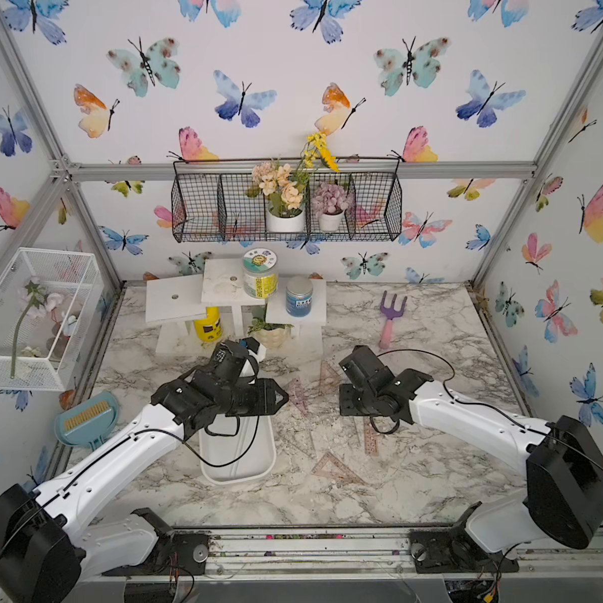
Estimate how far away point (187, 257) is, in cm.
120.6
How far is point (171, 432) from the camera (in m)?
0.514
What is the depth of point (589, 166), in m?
0.938
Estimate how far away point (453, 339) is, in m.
1.097
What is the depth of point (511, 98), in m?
0.849
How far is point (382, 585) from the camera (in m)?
0.722
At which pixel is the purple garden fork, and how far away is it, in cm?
(391, 312), 116.1 cm
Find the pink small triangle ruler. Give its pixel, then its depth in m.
(349, 475), 0.857 m
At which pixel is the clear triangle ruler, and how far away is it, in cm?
(304, 439), 90.9 cm
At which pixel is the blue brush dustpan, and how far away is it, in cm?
(83, 424), 92.0 cm
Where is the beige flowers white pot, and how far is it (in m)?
(283, 186), 0.821 m
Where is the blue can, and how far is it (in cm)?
(299, 290), 88.7 cm
